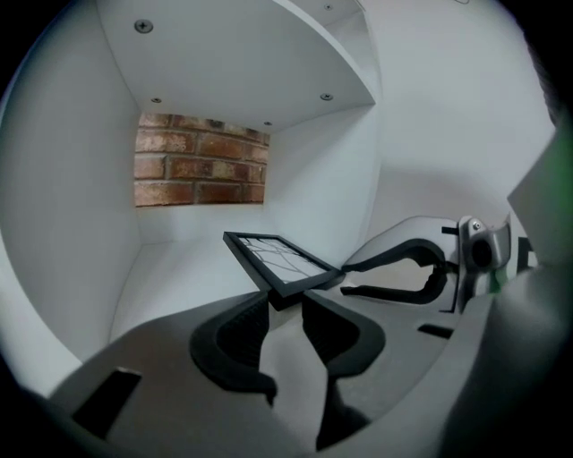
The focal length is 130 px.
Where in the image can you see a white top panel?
(243, 63)

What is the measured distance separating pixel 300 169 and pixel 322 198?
0.066 metres

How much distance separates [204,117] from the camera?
0.180 meters

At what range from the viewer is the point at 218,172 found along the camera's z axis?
302 millimetres

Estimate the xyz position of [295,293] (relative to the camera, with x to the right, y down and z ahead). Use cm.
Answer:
(0.8, 5.3, 10.1)

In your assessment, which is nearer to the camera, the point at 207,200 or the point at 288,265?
the point at 288,265

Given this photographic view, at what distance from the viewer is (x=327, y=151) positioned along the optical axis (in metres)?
0.166

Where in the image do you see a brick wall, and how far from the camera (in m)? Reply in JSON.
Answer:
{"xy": [201, 160], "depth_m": 0.269}

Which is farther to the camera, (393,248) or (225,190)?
(225,190)

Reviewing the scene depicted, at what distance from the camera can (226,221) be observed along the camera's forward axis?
0.876 feet

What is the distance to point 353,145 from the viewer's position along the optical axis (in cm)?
13.7

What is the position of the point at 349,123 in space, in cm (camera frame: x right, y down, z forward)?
(8.0, -12.9, 13.4)

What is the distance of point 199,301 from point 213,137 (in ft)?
1.118

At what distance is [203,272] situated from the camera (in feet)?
0.522

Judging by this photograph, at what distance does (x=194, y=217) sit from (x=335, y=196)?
0.245 metres

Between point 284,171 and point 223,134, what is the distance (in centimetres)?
19.9

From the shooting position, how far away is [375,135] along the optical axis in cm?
11.5

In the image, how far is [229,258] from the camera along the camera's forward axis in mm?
201

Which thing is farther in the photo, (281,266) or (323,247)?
(323,247)
